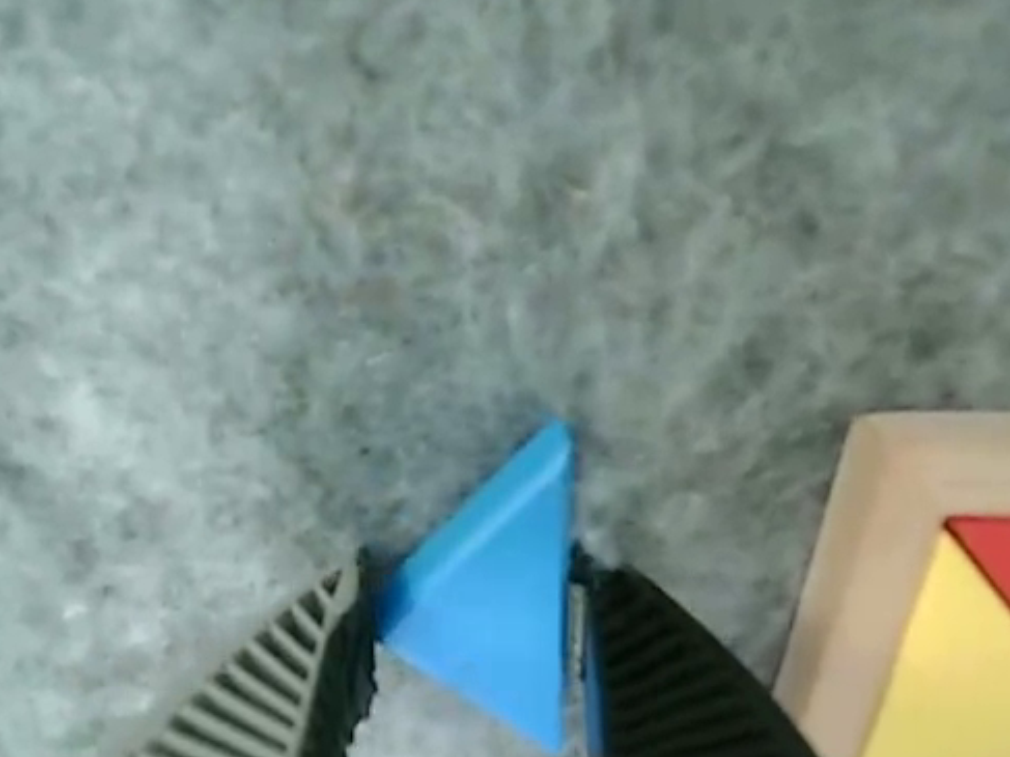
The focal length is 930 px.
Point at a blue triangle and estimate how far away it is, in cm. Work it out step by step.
Position in the image: (492, 594)
Edges: (385, 581), (567, 587)
Size in the image = √((567 − 385)² + (587 − 581)²) = 182 px
Physical size ≈ 2.3 cm
Depth = focal length × physical size ÷ size in the image = 930 × 2.3 ÷ 182 = 11.8 cm
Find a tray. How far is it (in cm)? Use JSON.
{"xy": [890, 505], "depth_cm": 10.6}
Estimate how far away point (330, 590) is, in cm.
11.4
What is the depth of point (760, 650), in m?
0.12
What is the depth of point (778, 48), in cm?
8.5
